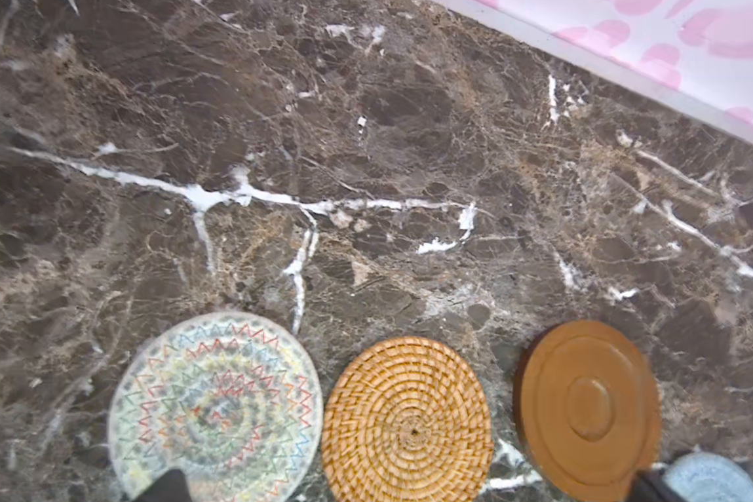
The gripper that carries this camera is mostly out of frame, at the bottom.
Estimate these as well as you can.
how far left-right is the smooth brown coaster seen at [588, 404] relative to the hand
(in m) Tell me briefly. About 0.127 m to the right, I think.
By how much should the gripper move forward to bring its tips level with the rattan coaster seen at [405, 442], in m? Tell me briefly. 0.124 m forward.
What's the approach distance from the fingertips to the smooth brown coaster seen at [588, 404], in m? Tell me briefly. Still 0.158 m.
